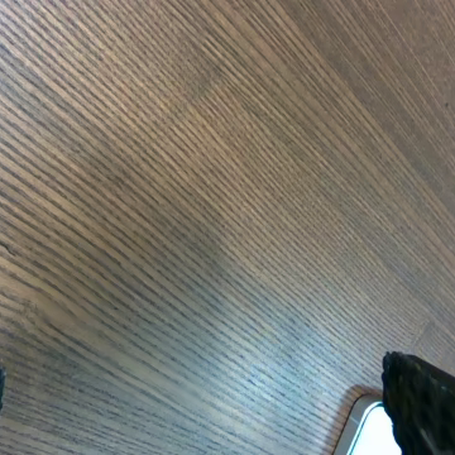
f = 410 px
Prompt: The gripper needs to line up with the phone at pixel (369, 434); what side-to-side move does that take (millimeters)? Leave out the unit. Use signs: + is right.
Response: +79

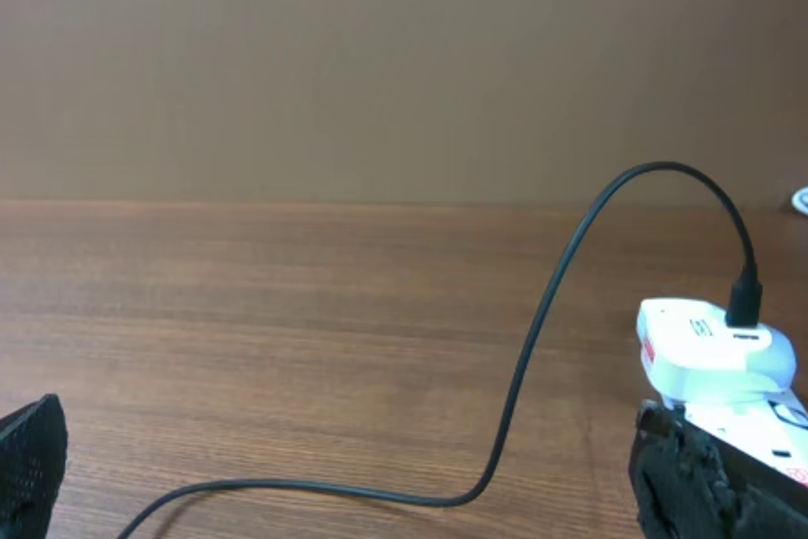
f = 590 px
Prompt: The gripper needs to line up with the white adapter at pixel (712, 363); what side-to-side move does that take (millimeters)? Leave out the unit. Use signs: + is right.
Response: +185

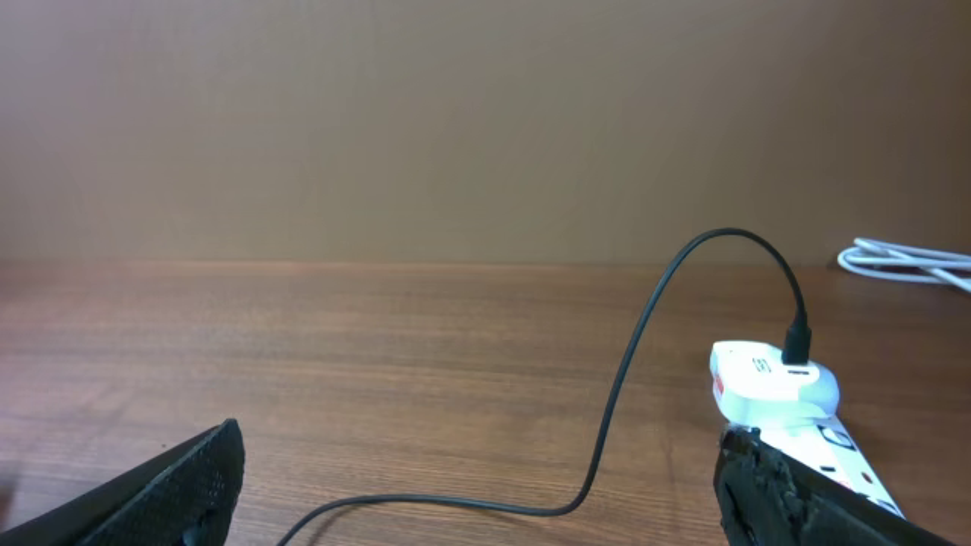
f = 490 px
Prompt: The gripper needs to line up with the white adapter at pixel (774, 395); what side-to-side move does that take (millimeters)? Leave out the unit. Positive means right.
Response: +182

